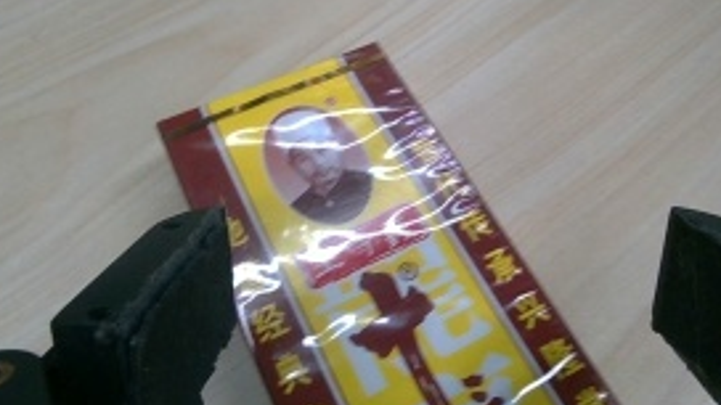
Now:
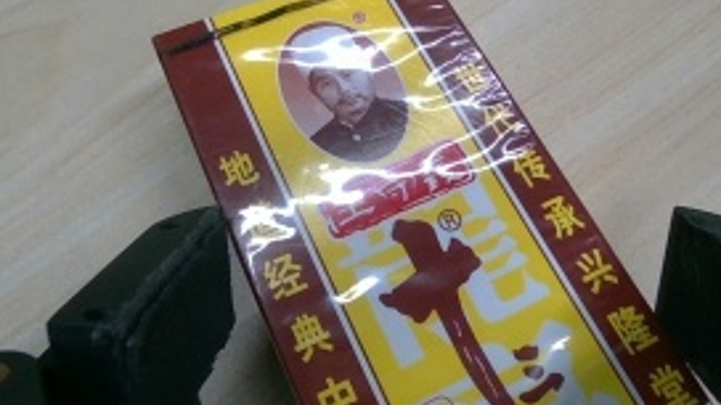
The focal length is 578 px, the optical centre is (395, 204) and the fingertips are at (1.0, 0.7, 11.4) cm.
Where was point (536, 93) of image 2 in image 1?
[487, 158]
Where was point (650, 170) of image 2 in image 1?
[587, 221]
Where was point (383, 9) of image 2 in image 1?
[351, 93]
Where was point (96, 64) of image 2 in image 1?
[105, 143]
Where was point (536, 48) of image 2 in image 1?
[486, 120]
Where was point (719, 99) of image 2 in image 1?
[646, 157]
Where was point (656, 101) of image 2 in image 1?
[591, 162]
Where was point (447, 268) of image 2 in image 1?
[406, 312]
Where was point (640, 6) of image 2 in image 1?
[576, 79]
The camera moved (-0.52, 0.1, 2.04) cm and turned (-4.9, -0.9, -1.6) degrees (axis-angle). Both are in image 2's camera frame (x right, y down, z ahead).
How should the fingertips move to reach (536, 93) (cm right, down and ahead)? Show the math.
In image 1: (487, 158)
Lens distortion: small
Without the rotation = (487, 158) rotated by (4.9, 0.9, 1.6) degrees = (499, 110)
Disparity in x = 499 - 536 = -37 px
Pixels from centre = 499 - 395 = 104 px
Depth = (focal length × move right - pixels from centre × move ahead) / disparity = (578 × (-0.52) - 104 × 2.04) / (-37) = (-300.56 - 212.16) / (-37) = -512.72 / (-37) = 13.9 cm
Right of the camera = (x - centre x) × depth / focal length = (536 - 395) × 13.9 / 578 = 3.4 cm
Down from the camera = (y - centre y) × depth / focal length = (93 - 204) × 13.9 / 578 = -2.7 cm
From the fingertips = (right, down, depth) - fingertips = (3.4, -2.7, 13.9) - (1.0, 0.7, 11.4) = (2.4, -3.4, 2.5) cm
If I closed now, would that point be between the fingertips? no
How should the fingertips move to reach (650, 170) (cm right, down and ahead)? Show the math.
In image 1: (587, 221)
Lens distortion: small
Without the rotation = (587, 221) rotated by (4.9, 0.9, 1.6) degrees = (597, 177)
Disparity in x = 597 - 650 = -53 px
Pixels from centre = 597 - 395 = 202 px
Depth = (focal length × move right - pixels from centre × move ahead) / disparity = (578 × (-0.52) - 202 × 2.04) / (-53) = (-300.56 - 412.08) / (-53) = -712.64 / (-53) = 13.4 cm
Right of the camera = (x - centre x) × depth / focal length = (650 - 395) × 13.4 / 578 = 5.9 cm
Down from the camera = (y - centre y) × depth / focal length = (170 - 204) × 13.4 / 578 = -0.8 cm
From the fingertips = (right, down, depth) - fingertips = (5.9, -0.8, 13.4) - (1.0, 0.7, 11.4) = (4.9, -1.5, 2.0) cm
If I closed now, would that point be between the fingertips? no
